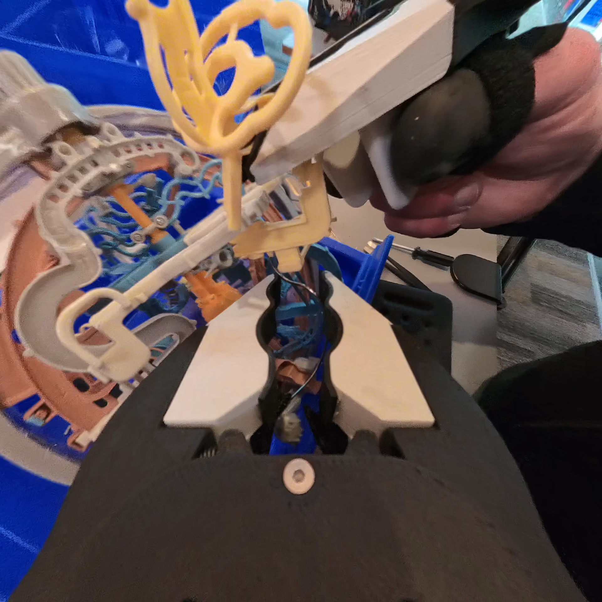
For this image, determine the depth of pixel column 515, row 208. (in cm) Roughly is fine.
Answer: 15cm
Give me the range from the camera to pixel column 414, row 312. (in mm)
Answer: 278mm
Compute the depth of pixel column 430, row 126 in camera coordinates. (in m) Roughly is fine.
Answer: 0.07m
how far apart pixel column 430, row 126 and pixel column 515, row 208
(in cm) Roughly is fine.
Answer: 12cm
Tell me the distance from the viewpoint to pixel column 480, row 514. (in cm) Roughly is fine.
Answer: 4cm
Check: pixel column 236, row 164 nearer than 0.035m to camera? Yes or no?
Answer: no
